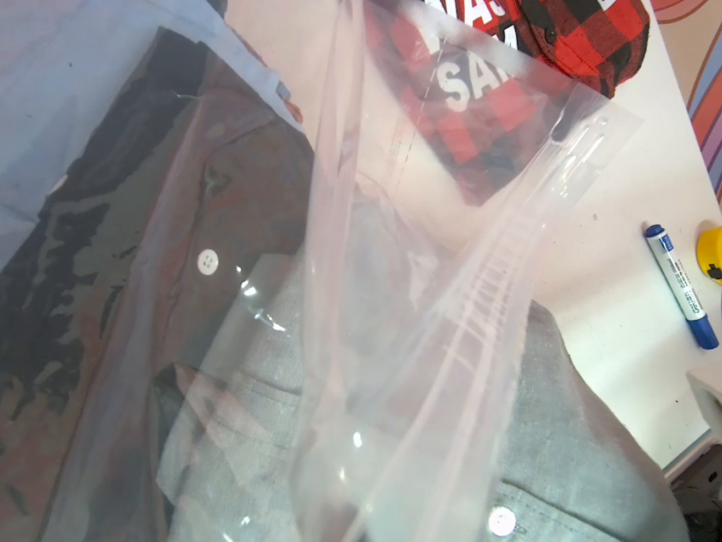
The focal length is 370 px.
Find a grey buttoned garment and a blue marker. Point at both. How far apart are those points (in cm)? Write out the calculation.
Grey buttoned garment: pixel (588, 521), depth ≈ 17.8 cm
Blue marker: pixel (657, 236), depth ≈ 39.3 cm
Difference in the image plane ≈ 28.4 cm
Depth difference = 39.3 - 17.8 = 21.5 cm
Distance = sqrt(difference in the image plane^2 + depth difference^2) = sqrt(28.4^2 + 21.5^2) = 35.6 cm
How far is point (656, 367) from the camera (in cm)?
39.2
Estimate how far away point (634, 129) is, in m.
0.412
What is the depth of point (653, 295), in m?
0.400
